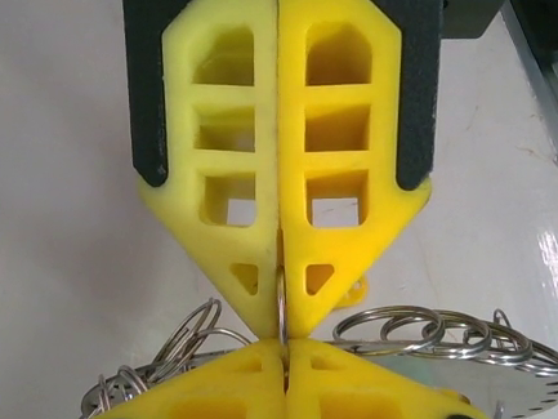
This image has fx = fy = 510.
is pixel (57,89) more distant from the lens than pixel (137,289) Answer: Yes
How distant is pixel (111,286) from pixel (14,116), in millimeters? Use a full sentence. Answer: The real-world distance between pixel (14,116) and pixel (111,286) is approximately 201 millimetres.
Quick one: depth of pixel (111,286), in millimeters? Use a full sentence. Answer: The distance between the lens and pixel (111,286) is 312 millimetres.
